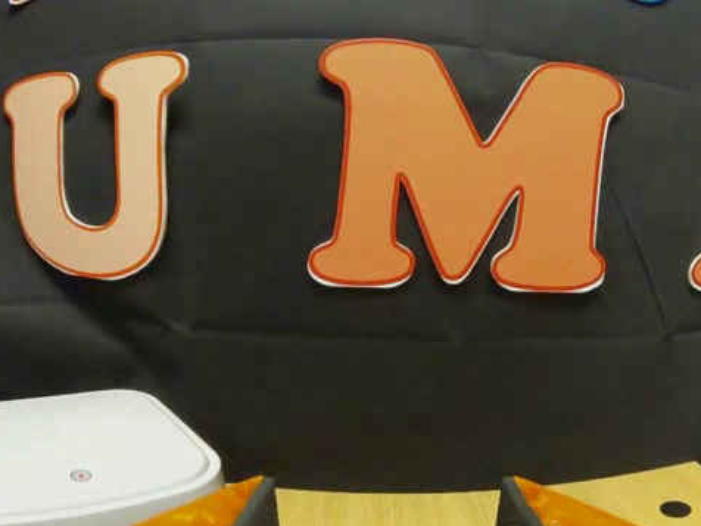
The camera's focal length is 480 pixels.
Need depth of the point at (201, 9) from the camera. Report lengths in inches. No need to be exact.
The camera is 19 in from the point at (201, 9).
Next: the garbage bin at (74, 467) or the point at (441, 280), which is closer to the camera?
The garbage bin at (74, 467) is nearer the lens.
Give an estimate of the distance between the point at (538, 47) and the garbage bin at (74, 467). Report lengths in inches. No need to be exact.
About 25 in, straight-line.
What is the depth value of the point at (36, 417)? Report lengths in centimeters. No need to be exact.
I'd estimate 33 cm.
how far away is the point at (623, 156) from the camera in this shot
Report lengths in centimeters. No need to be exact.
Maybe 49 cm.
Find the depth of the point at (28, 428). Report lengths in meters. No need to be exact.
It's about 0.30 m away.
